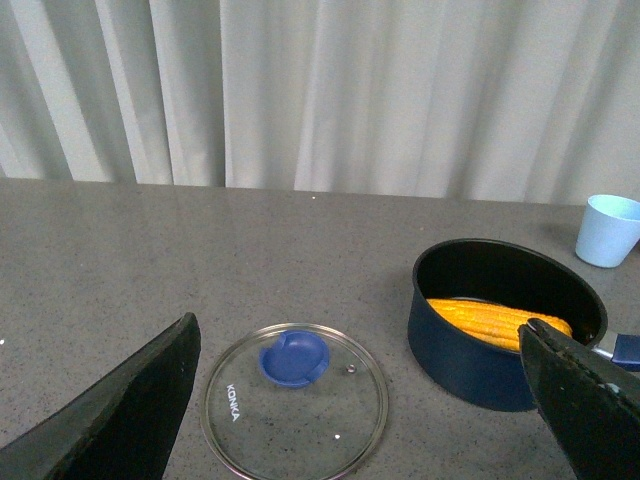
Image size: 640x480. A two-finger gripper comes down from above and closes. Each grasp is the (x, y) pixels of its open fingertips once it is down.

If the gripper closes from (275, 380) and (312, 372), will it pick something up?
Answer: No

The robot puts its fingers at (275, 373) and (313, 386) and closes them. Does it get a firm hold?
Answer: No

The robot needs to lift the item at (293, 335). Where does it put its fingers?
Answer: [[248, 382], [340, 378]]

